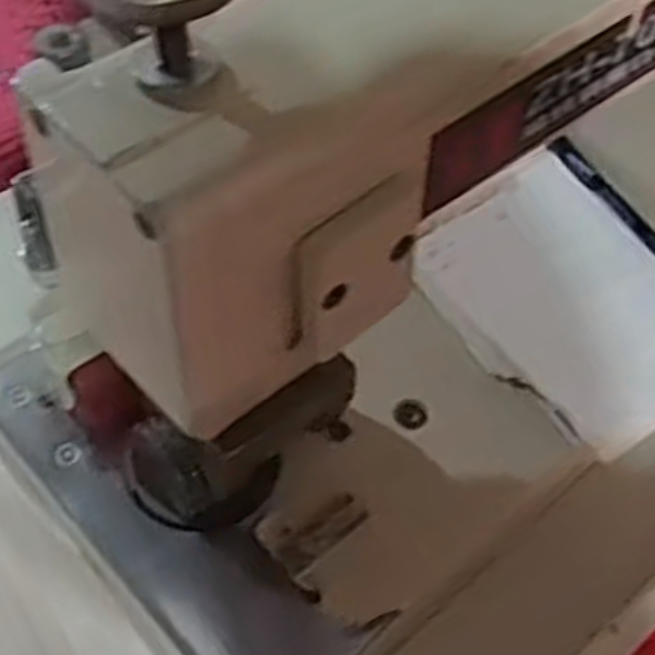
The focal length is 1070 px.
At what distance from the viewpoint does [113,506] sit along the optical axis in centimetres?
51.6

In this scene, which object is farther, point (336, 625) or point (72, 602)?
point (72, 602)

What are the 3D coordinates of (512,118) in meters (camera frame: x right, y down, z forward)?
(0.070, -0.079, 0.400)

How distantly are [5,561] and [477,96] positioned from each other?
336mm

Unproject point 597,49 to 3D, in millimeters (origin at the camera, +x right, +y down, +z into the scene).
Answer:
(106, -110, 417)

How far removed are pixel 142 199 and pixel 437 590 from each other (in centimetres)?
27.9

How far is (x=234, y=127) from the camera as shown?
326 mm

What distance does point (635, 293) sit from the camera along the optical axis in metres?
0.610

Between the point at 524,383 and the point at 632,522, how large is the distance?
0.289 ft

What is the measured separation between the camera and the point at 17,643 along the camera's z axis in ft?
1.708

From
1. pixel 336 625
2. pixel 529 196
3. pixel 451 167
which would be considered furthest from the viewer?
pixel 529 196

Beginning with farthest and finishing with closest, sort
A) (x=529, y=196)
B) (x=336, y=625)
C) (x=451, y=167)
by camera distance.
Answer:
(x=529, y=196)
(x=336, y=625)
(x=451, y=167)

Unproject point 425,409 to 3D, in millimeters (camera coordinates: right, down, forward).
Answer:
(50, 41, 549)

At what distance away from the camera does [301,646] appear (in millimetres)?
475

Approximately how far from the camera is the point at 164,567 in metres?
0.497

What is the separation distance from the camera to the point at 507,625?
20.48 inches

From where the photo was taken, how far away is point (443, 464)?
540mm

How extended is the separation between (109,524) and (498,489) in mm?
187

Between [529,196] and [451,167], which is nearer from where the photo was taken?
[451,167]

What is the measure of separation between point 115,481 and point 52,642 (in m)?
0.080

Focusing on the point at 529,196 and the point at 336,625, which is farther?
the point at 529,196

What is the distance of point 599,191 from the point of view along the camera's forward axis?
625 mm

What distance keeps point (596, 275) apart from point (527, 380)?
4.14 inches
